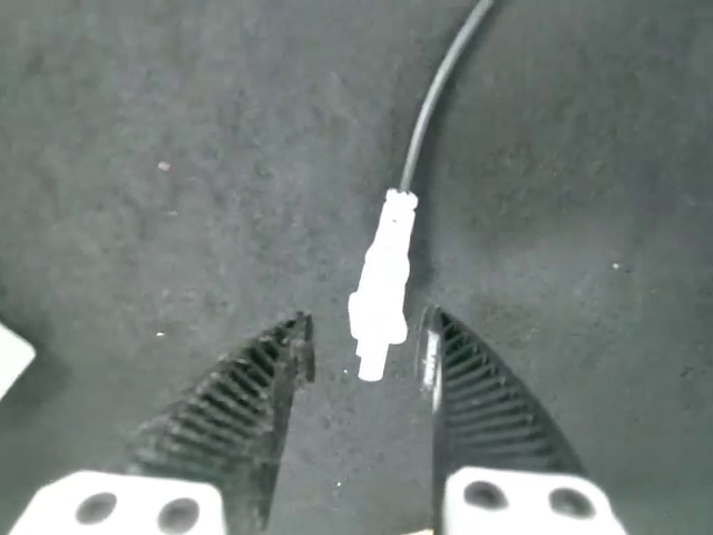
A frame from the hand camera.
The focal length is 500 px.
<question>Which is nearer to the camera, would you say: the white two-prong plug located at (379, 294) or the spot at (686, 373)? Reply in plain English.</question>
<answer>Out of the white two-prong plug located at (379, 294) and the spot at (686, 373), closest to the camera is the white two-prong plug located at (379, 294).</answer>
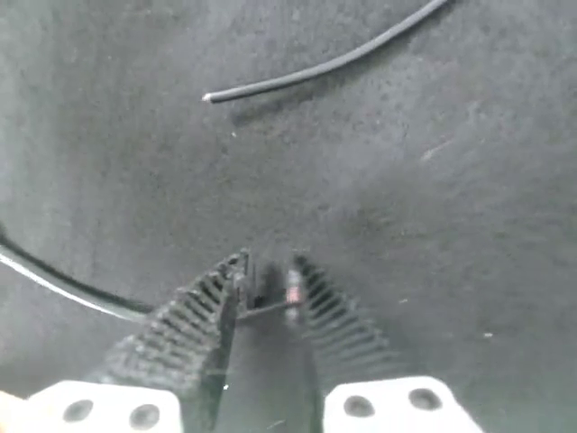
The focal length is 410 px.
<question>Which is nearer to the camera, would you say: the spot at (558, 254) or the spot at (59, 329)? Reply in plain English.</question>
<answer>Out of the spot at (558, 254) and the spot at (59, 329), closest to the camera is the spot at (558, 254).</answer>
